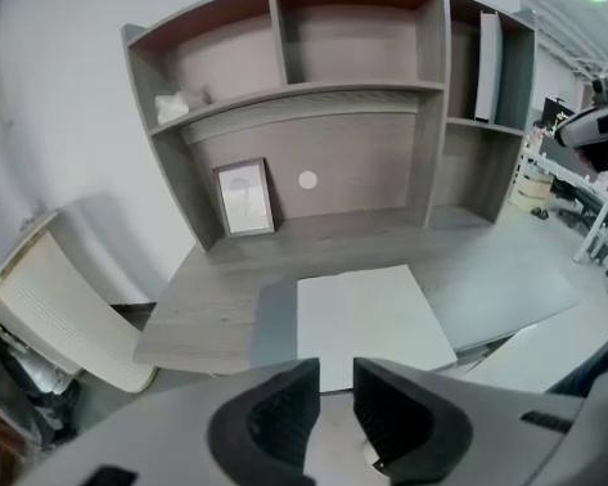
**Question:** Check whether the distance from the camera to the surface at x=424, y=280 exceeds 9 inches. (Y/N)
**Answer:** Y.

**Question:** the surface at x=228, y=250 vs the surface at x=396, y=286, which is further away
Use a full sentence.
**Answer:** Of the surface at x=228, y=250 and the surface at x=396, y=286, the one sitting further away is the surface at x=228, y=250.

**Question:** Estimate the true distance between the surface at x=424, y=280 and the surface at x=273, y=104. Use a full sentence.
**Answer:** In the real scene, the surface at x=424, y=280 and the surface at x=273, y=104 are separated by 20.1 inches, point to point.

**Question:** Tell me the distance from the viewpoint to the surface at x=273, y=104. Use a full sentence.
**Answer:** The camera depth at the surface at x=273, y=104 is 16.3 inches.

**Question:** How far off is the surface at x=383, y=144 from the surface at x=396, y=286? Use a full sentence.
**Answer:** Measured in 3D, the distance from the surface at x=396, y=286 to the surface at x=383, y=144 is 14.8 inches.

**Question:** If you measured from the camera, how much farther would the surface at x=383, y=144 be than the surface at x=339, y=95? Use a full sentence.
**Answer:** Seen from the camera, the surface at x=383, y=144 lies further off than the surface at x=339, y=95 by about 2.8 inches.

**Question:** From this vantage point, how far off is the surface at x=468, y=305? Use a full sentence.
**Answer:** The depth of the surface at x=468, y=305 is 10.1 inches.

